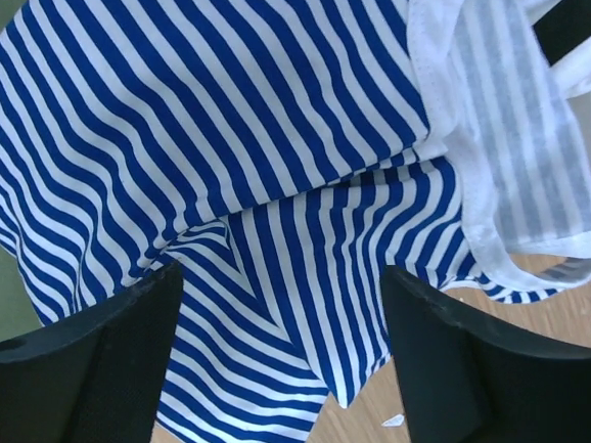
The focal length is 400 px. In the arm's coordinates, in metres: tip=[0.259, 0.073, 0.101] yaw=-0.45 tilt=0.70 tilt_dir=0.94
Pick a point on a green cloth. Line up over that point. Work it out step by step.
Green cloth: at (0, 313)
Where the gripper would land: (280, 267)
Gap right in the image ≈ -0.132 m
Gap up in the image ≈ -0.033 m
Image right, in the arm's axes = (cos(yaw), sin(yaw)) = (cos(-0.45), sin(-0.45)) = (0.900, -0.435)
Image up, in the arm's axes = (-sin(yaw), cos(yaw)) = (0.435, 0.900)
Move = gap right × image right + gap up × image up = -0.132 × (0.900, -0.435) + (-0.033) × (0.435, 0.900) = (-0.133, 0.028) m
Goal = tip + move = (0.259, 0.073) + (-0.133, 0.028) = (0.126, 0.101) m
Distance to move = √((-0.133)² + 0.028²) = 0.136 m
Already lined up (within 0.02 m)? 0.136 ≥ 0.02, so no
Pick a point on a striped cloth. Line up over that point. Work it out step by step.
Striped cloth: at (255, 132)
Where the gripper would land: (280, 267)
Gap right in the image ≈ -0.010 m
Gap up in the image ≈ 0.052 m
Image right, in the arm's axes = (cos(yaw), sin(yaw)) = (cos(-0.45), sin(-0.45)) = (0.900, -0.435)
Image up, in the arm's axes = (-sin(yaw), cos(yaw)) = (0.435, 0.900)
Move = gap right × image right + gap up × image up = -0.010 × (0.900, -0.435) + 0.052 × (0.435, 0.900) = (0.014, 0.051) m
Goal = tip + move = (0.259, 0.073) + (0.014, 0.051) = (0.273, 0.124) m
Distance to move = √(0.014² + 0.051²) = 0.053 m
Already lined up (within 0.02 m)? 0.053 ≥ 0.02, so no
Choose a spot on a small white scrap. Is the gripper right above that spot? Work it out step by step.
Small white scrap: at (398, 421)
Where the gripper would land: (280, 267)
Gap right in the image ≈ 0.015 m
Gap up in the image ≈ -0.014 m
Image right, in the arm's axes = (cos(yaw), sin(yaw)) = (cos(-0.45), sin(-0.45)) = (0.900, -0.435)
Image up, in the arm's axes = (-sin(yaw), cos(yaw)) = (0.435, 0.900)
Move = gap right × image right + gap up × image up = 0.015 × (0.900, -0.435) + (-0.014) × (0.435, 0.900) = (0.007, -0.019) m
Goal = tip + move = (0.259, 0.073) + (0.007, -0.019) = (0.266, 0.054) m
Distance to move = √(0.007² + (-0.019)²) = 0.02025 m
Lined up (within 0.02 m)? 0.02025 ≥ 0.02, so no
